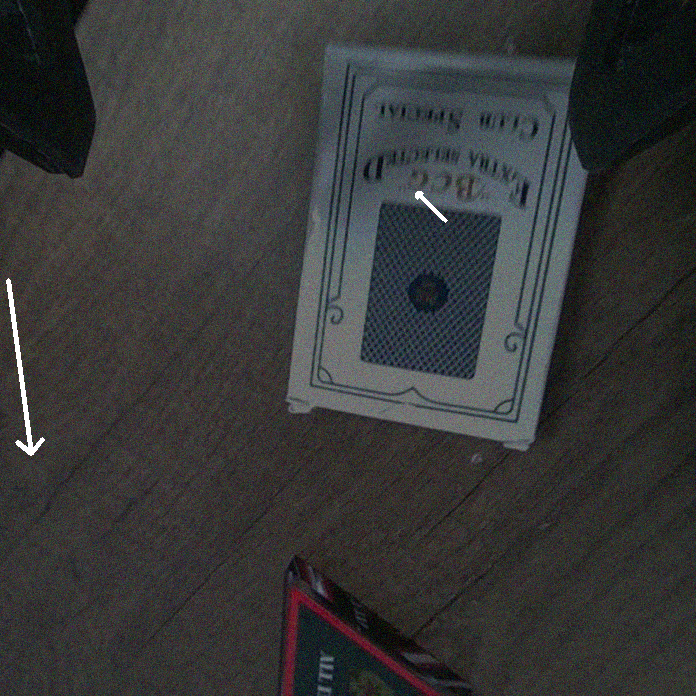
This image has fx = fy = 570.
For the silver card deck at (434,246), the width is 6 centimetres.
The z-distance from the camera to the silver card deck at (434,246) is 14 centimetres.
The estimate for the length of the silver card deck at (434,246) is 9 centimetres.
